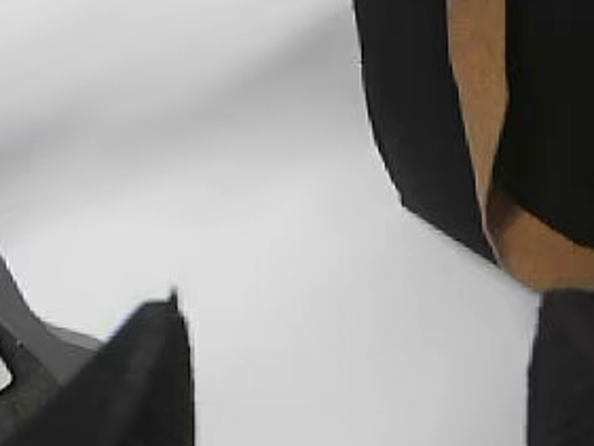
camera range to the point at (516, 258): 39 cm
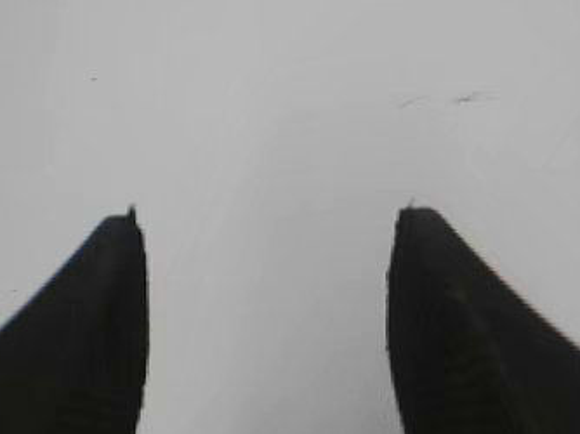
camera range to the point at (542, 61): 40 cm
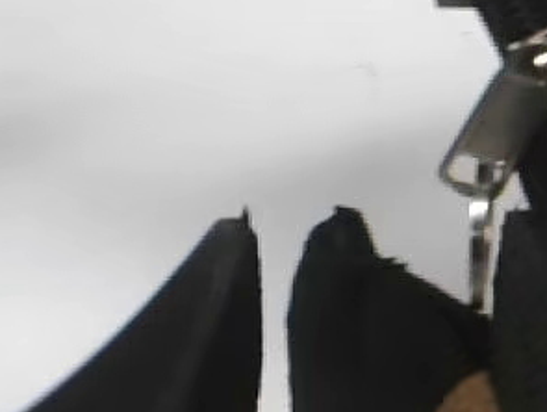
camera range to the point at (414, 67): 38 cm
